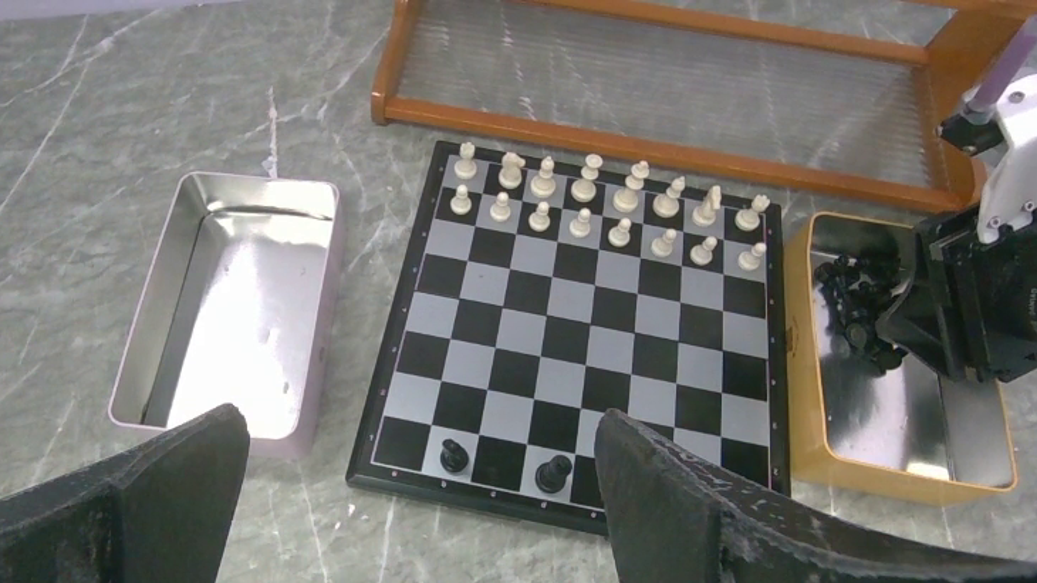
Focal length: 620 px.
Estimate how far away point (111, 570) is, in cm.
8.9
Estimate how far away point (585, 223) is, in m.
0.463
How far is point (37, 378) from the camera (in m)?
0.421
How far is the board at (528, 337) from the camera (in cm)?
42.9
